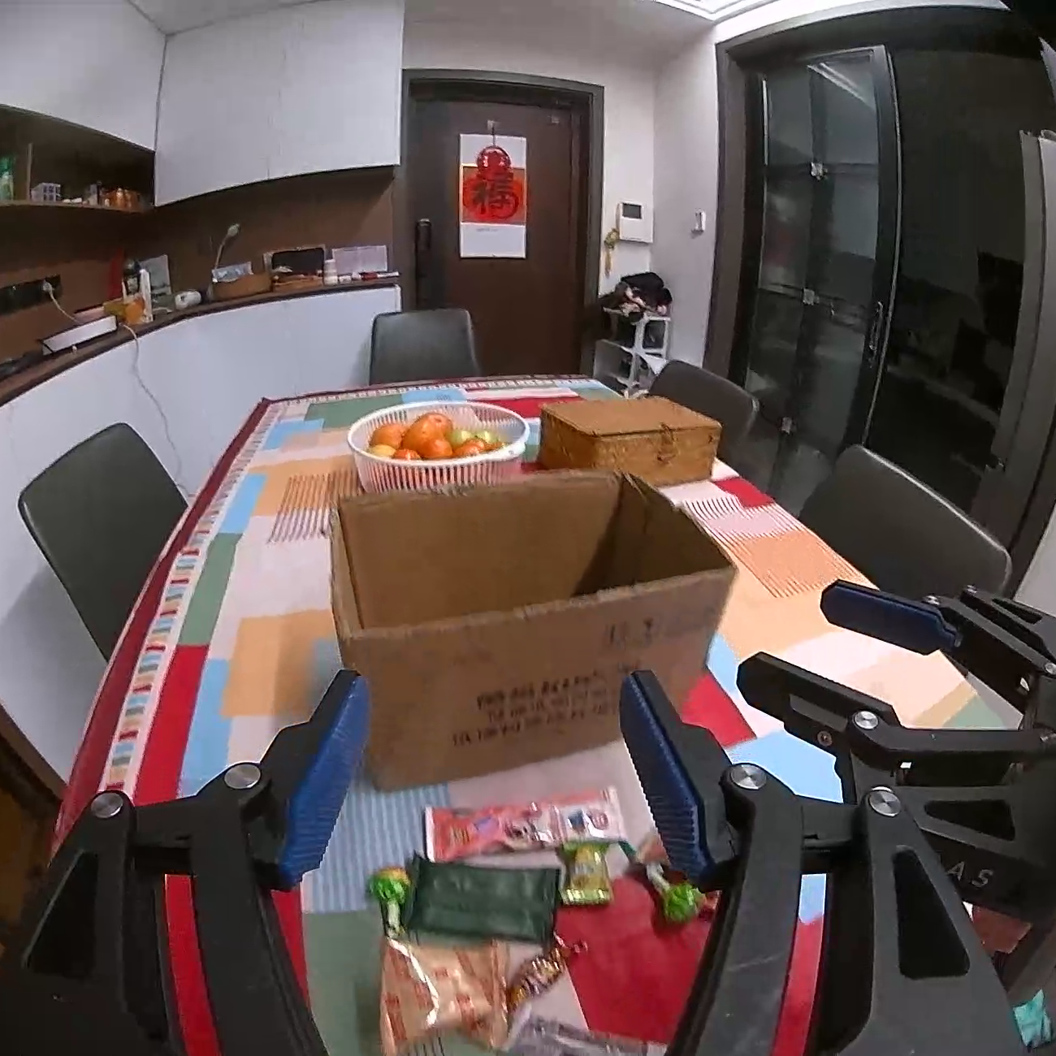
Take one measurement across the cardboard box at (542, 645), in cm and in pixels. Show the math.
Physical size ≈ 20.5 cm
Opposite edges: (514, 477), (562, 757)
Size in pixels = √((562 − 514)² + (757 − 477)²) = 284 px
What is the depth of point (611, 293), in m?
2.17
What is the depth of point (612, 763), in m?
0.33
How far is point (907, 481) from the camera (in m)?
0.56
